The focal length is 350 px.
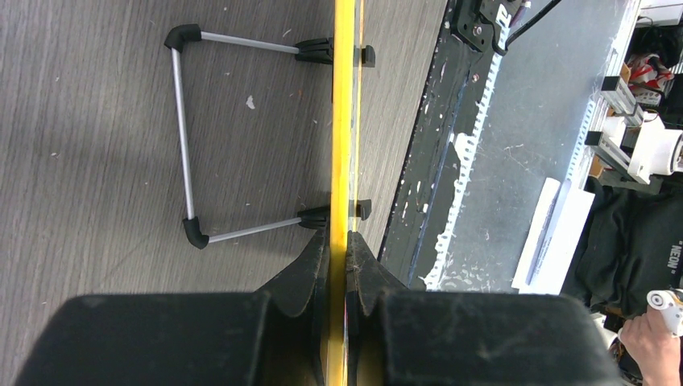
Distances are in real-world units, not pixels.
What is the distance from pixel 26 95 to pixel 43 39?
0.033 m

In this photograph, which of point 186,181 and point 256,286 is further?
point 256,286

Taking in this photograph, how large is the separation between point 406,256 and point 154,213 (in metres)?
0.293

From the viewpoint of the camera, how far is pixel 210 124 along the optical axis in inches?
10.25

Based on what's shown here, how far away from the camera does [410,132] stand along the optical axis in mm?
394

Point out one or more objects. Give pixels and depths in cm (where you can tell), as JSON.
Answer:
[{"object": "whiteboard", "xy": [344, 121], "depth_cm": 10.8}, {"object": "wire stand", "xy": [184, 137]}]

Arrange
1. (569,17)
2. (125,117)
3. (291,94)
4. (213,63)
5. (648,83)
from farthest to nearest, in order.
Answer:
(648,83), (569,17), (291,94), (213,63), (125,117)

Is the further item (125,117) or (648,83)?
(648,83)

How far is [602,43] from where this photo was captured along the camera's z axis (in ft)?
2.168

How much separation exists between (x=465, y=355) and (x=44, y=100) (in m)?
0.260

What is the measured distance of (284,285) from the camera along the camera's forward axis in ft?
0.277

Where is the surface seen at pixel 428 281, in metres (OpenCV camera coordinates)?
(0.118, 0.118, 0.472)

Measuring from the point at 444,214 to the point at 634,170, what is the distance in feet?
2.306

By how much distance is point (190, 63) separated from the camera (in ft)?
0.799

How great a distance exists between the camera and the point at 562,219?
25.39 inches

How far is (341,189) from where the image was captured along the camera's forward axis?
0.371 ft

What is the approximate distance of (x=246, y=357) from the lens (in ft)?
0.101

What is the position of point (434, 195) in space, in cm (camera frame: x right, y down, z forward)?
(11.7, 0.0, 43.8)
